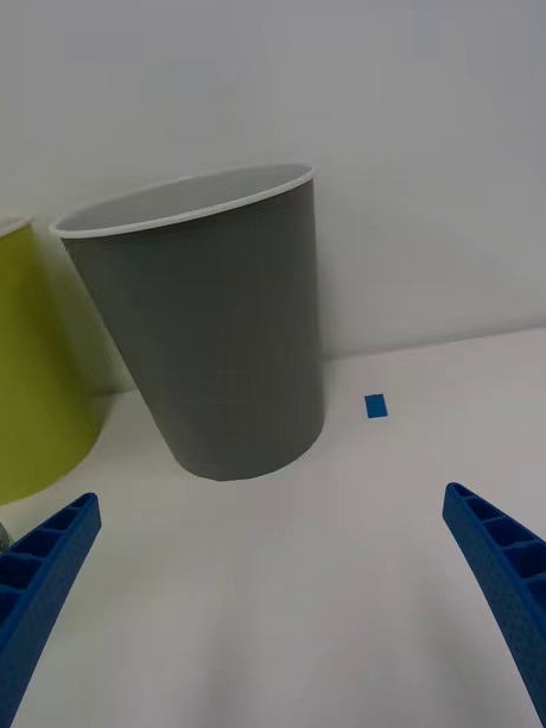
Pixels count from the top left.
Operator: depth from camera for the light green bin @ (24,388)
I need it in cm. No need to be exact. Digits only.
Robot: 41
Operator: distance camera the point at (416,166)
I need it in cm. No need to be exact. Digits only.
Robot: 45
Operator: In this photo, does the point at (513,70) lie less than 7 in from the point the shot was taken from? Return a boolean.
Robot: false
